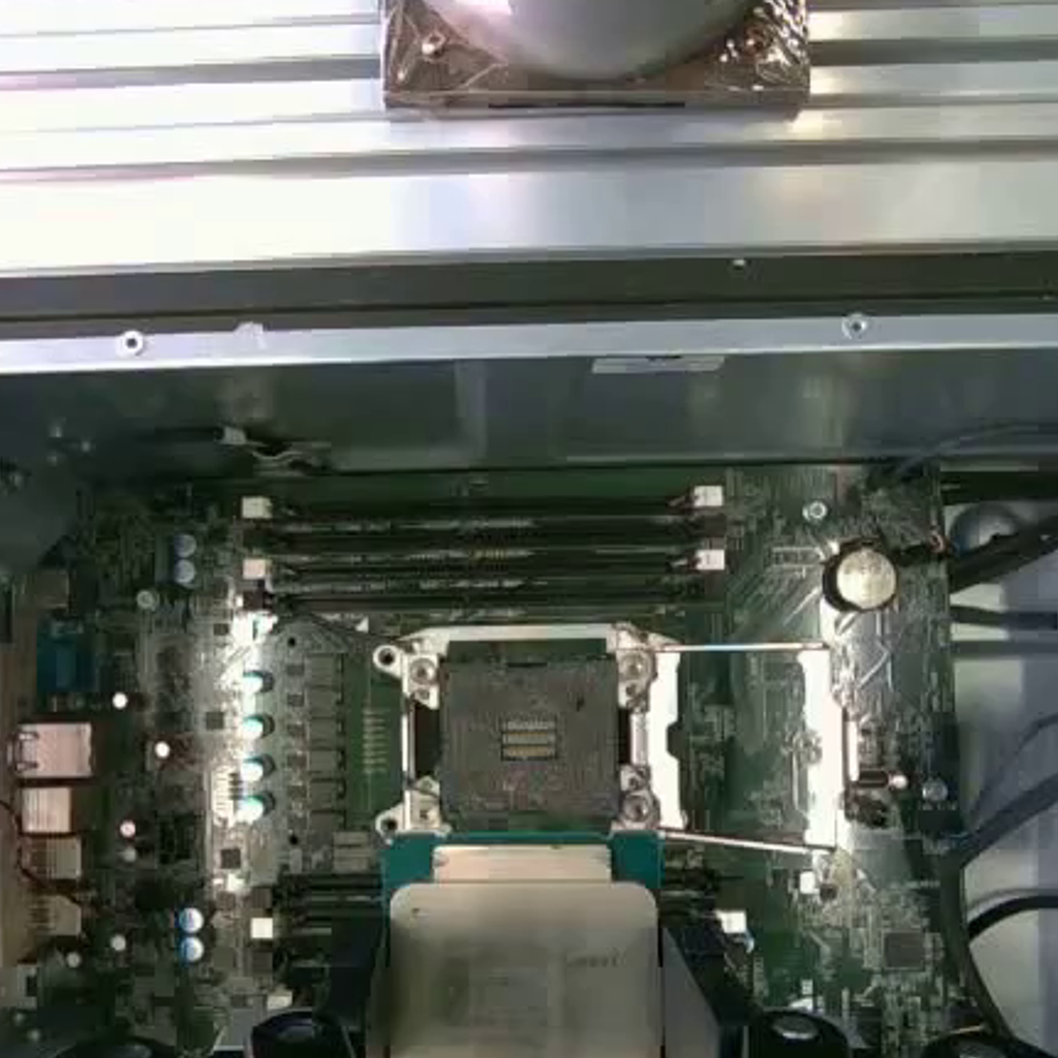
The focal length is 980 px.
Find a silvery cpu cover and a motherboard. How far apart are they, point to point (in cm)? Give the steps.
Silvery cpu cover: at (465, 45), depth ≈ 36.0 cm
Motherboard: at (298, 666), depth ≈ 32.9 cm
Offset in the image plane ≈ 23.5 cm
Depth offset = 36.0 - 32.9 = 3.1 cm
Distance = √(offset in the image plane² + depth offset²) = √(23.5² + 3.1²) = 23.7 cm
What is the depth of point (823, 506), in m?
0.330
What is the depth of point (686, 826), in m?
0.323
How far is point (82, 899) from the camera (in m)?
0.311
